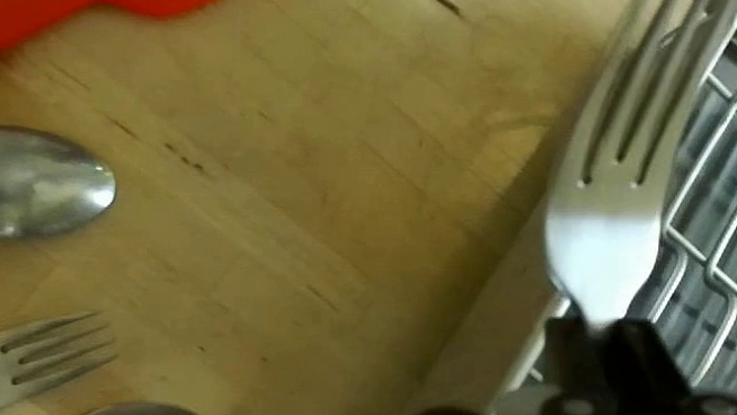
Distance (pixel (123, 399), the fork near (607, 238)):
0.225 m
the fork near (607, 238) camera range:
0.162 m
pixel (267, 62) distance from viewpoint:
0.364 m
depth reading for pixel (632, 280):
0.164 m
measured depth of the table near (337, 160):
0.366 m
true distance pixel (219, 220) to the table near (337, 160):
0.057 m
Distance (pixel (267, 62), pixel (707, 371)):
0.232 m
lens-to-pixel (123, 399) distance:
0.323 m
